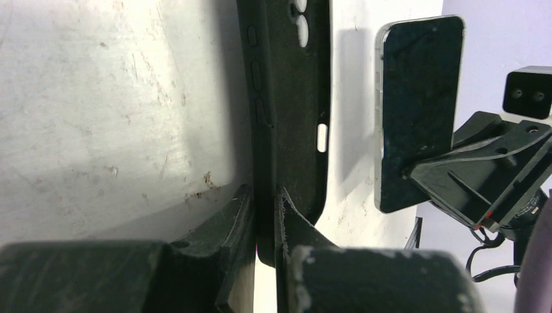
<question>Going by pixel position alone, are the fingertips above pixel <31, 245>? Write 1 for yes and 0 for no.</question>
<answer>1</answer>
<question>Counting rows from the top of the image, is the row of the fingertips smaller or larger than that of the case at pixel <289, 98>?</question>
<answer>larger</answer>
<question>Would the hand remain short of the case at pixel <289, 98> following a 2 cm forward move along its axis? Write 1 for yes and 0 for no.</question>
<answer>1</answer>
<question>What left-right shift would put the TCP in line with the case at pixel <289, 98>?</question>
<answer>1.3 cm right</answer>
